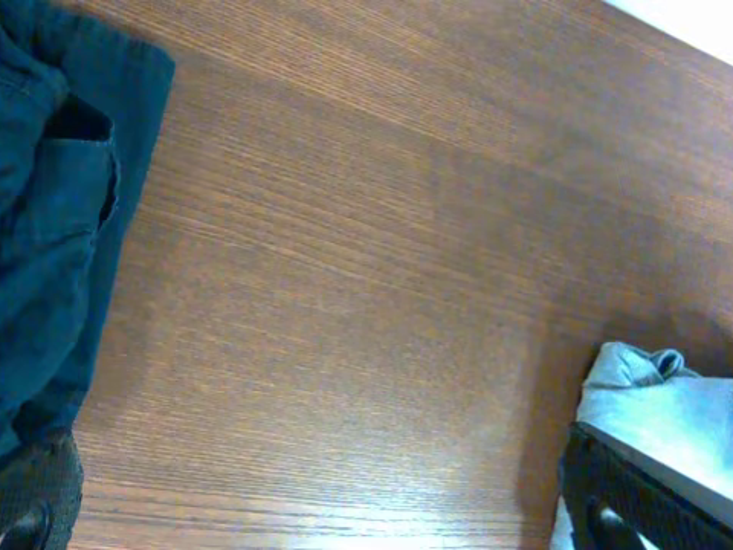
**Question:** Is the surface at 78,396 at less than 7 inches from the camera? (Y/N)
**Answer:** N

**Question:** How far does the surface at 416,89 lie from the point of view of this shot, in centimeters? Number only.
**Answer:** 33.1

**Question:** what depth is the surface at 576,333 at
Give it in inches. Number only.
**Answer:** 14.6

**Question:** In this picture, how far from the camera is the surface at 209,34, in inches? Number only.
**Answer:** 11.2

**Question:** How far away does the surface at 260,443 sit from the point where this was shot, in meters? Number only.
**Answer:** 0.287

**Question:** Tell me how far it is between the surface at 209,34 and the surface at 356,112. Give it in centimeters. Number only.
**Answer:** 9.9

